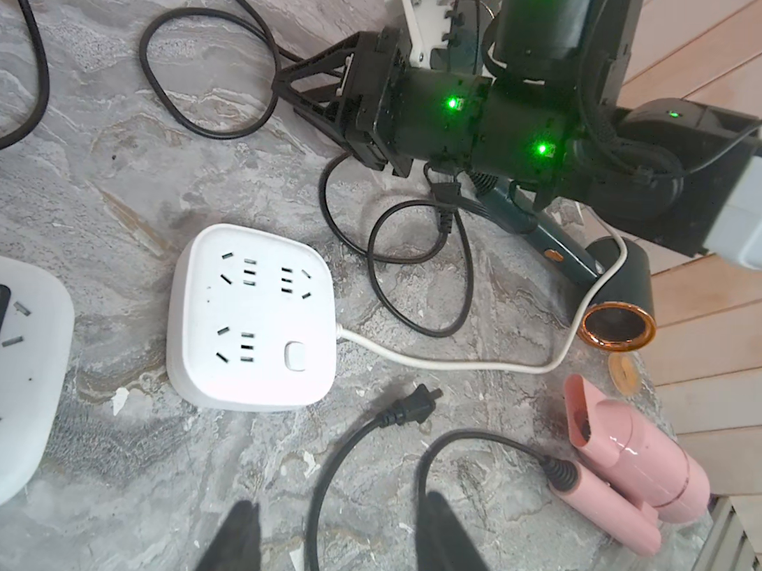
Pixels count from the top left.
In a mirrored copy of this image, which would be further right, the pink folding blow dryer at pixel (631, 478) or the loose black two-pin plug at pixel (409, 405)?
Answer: the loose black two-pin plug
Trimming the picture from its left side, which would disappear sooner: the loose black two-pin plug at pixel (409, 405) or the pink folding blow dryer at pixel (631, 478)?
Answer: the loose black two-pin plug
